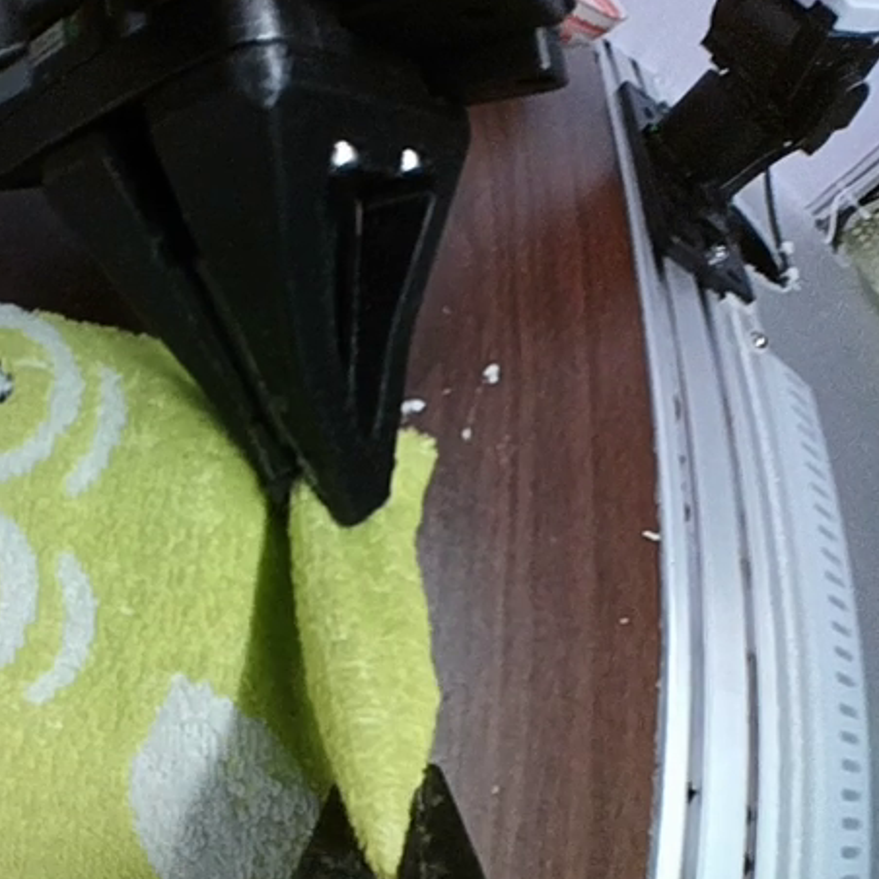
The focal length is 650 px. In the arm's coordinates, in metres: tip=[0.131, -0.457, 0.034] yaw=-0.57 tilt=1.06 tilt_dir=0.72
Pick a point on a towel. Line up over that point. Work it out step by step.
Towel: at (51, 669)
Going straight down, the gripper lands at: (333, 800)
Error right in the image ~ -0.053 m
Error up in the image ~ 0.015 m
Image right, in the arm's axes = (cos(yaw), sin(yaw)) = (cos(-0.57), sin(-0.57)) = (0.842, -0.540)
Image up, in the arm's axes = (-sin(yaw), cos(yaw)) = (0.540, 0.842)
Move = error right * image right + error up * image up = -0.053 * (0.842, -0.540) + 0.015 * (0.540, 0.842) = (-0.037, 0.041) m
Target = tip + move = (0.131, -0.457) + (-0.037, 0.041) = (0.094, -0.416) m
Length of the move = sqrt((-0.037)**2 + 0.041**2) = 0.055 m
Lined up before moving (within 0.02 m)? 0.055 >= 0.02, so no
